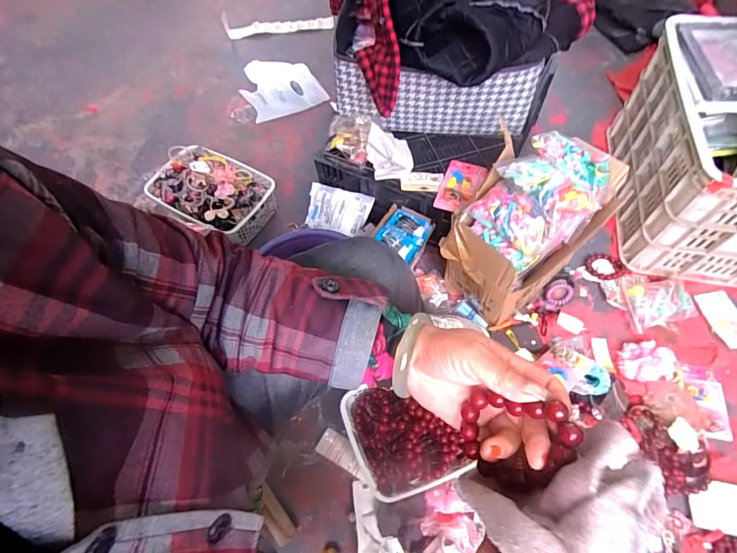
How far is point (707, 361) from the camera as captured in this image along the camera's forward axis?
2.715ft

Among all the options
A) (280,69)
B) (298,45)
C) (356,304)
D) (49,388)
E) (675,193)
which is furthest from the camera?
(298,45)

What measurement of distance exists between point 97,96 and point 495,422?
1.80m

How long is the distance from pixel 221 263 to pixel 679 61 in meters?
1.01

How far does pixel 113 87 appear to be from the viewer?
1494 mm

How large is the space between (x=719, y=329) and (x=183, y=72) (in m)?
1.80

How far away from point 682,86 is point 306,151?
88.5 centimetres

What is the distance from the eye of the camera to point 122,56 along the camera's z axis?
1588mm

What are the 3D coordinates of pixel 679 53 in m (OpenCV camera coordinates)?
(0.662, -0.474, 0.849)

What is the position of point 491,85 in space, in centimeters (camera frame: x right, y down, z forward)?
(23.3, -36.2, 75.6)

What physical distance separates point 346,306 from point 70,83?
1847 millimetres

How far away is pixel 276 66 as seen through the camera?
4.387ft

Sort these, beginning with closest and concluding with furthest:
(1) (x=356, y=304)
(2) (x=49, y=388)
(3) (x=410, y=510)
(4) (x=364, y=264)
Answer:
(2) (x=49, y=388) < (1) (x=356, y=304) < (4) (x=364, y=264) < (3) (x=410, y=510)

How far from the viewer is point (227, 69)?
55.78 inches

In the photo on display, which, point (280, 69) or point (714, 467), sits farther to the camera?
point (280, 69)

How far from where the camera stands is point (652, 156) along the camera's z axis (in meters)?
0.88

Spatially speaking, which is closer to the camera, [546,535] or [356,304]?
[546,535]

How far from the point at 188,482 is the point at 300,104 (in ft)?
4.11

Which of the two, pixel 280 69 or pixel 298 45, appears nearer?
pixel 280 69

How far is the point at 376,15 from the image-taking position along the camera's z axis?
0.69 m

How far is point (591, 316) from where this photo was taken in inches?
35.03

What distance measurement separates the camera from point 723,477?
2.342 feet

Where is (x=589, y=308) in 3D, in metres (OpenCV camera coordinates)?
(0.498, 0.072, 0.896)
